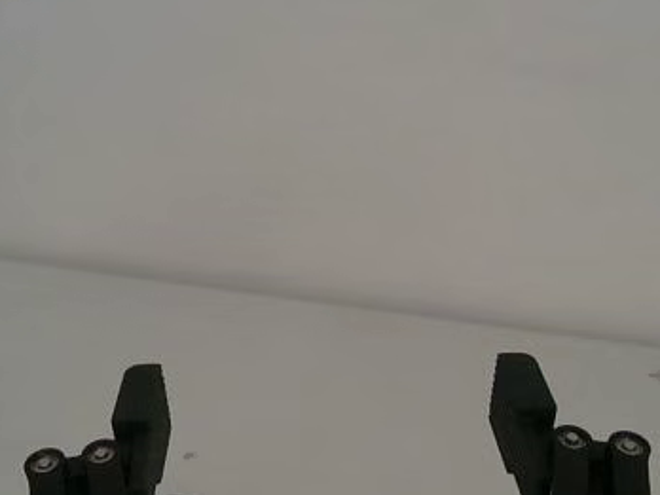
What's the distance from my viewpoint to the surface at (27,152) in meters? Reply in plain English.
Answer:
Seen from the camera, the surface at (27,152) lies at a depth of 0.488 m.
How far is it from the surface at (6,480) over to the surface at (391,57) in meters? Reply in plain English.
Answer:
The real-world distance between the surface at (6,480) and the surface at (391,57) is approximately 0.291 m.
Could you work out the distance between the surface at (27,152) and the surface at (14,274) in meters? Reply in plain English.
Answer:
A string stretched from the surface at (27,152) to the surface at (14,274) would measure 0.081 m.
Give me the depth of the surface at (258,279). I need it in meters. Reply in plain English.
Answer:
Measured from the camera, the surface at (258,279) is 0.497 m away.
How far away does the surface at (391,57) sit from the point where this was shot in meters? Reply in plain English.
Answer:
The distance from the camera to the surface at (391,57) is 0.419 m.
